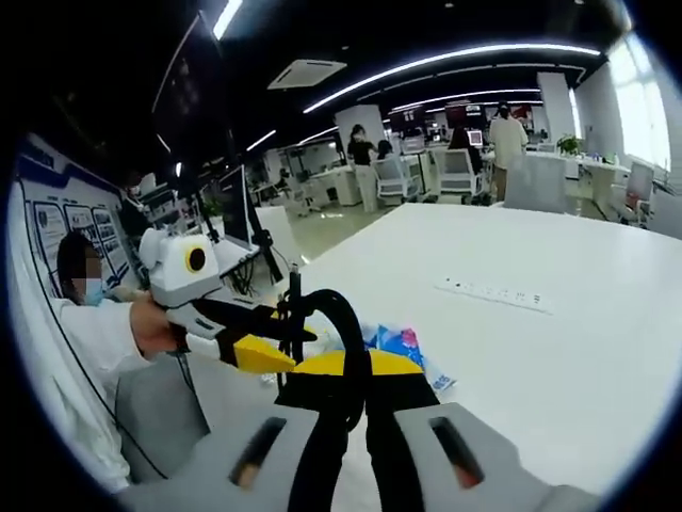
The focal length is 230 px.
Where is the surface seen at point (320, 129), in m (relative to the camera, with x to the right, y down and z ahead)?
(-0.827, -3.141, 5.249)

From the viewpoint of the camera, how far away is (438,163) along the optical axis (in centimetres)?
242.4

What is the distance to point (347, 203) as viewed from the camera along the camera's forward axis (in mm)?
4491

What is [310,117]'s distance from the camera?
5027mm

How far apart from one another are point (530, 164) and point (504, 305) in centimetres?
131.6

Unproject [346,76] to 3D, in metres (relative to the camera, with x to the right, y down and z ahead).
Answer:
(-0.100, -3.405, 3.456)

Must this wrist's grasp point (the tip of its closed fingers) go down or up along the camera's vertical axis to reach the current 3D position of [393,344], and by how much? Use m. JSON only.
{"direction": "down", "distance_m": 0.103}

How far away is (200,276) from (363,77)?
15.735 ft

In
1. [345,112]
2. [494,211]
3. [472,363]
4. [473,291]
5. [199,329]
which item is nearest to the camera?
[199,329]

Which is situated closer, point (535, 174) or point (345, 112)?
point (535, 174)

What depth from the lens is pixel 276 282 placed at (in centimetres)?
85.7

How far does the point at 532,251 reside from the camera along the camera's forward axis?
0.50 m

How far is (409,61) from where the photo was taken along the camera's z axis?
9.347 feet

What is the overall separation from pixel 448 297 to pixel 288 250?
6.376ft

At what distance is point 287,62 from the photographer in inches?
82.62

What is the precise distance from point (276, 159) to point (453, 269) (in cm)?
571.0

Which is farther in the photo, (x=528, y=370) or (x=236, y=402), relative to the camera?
(x=236, y=402)

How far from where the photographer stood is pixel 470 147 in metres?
2.12

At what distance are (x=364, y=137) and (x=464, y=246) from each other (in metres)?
3.17

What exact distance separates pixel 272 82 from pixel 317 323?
3.42 metres

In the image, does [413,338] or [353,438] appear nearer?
[353,438]

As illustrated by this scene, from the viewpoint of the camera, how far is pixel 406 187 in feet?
9.46

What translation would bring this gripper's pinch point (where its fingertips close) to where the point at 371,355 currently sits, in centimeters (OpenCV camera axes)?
(-0.2, -0.6, -3.1)

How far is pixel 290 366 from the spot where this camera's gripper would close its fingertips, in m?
0.07

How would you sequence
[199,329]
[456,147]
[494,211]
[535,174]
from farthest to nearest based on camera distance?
1. [456,147]
2. [535,174]
3. [494,211]
4. [199,329]

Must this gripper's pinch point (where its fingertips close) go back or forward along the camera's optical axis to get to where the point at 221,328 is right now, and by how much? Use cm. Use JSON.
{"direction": "forward", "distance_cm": 3.0}

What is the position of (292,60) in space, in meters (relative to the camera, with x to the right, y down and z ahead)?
(-0.755, -2.410, 2.026)
